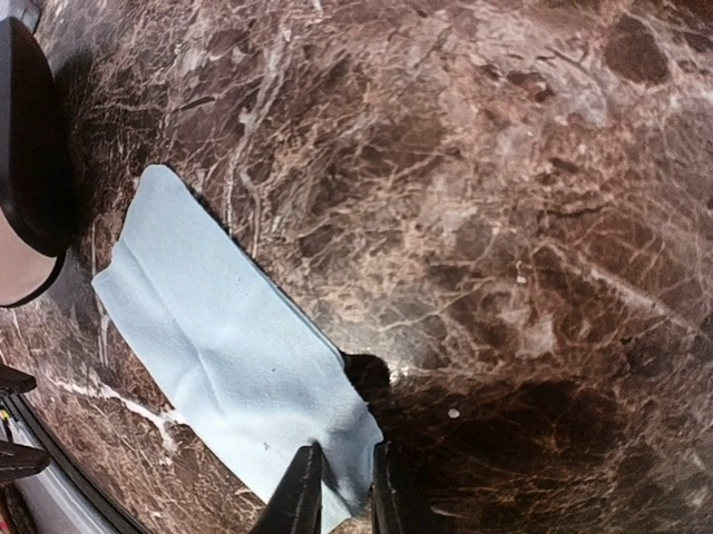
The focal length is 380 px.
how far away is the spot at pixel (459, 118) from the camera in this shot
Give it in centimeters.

7.9

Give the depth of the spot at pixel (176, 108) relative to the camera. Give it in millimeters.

119

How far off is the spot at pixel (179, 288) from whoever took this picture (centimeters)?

12.5

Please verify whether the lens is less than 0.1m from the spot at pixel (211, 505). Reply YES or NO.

NO

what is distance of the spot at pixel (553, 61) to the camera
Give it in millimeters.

67

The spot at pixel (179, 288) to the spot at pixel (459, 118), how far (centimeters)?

10.4

